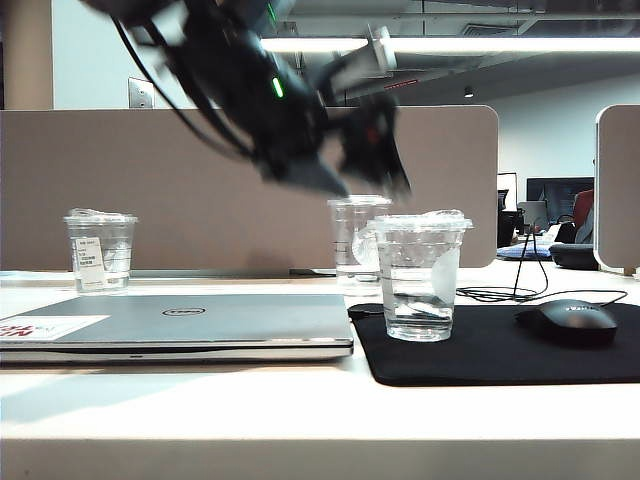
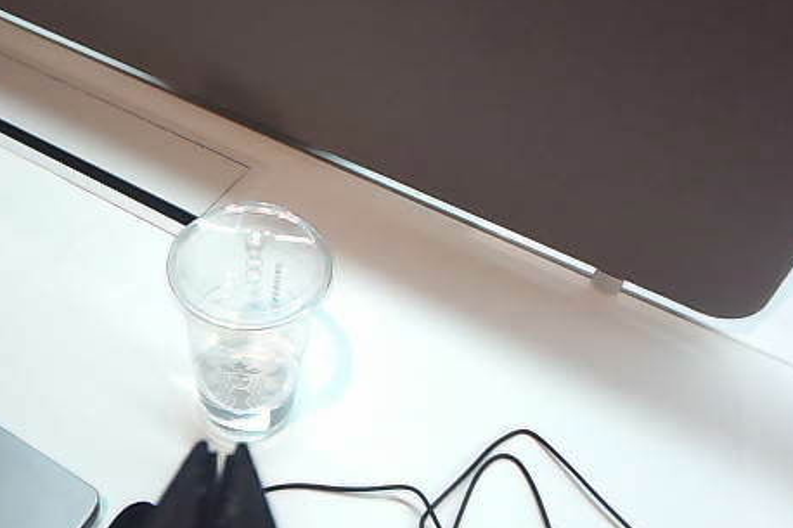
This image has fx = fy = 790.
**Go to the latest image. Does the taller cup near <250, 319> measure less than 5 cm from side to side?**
No.

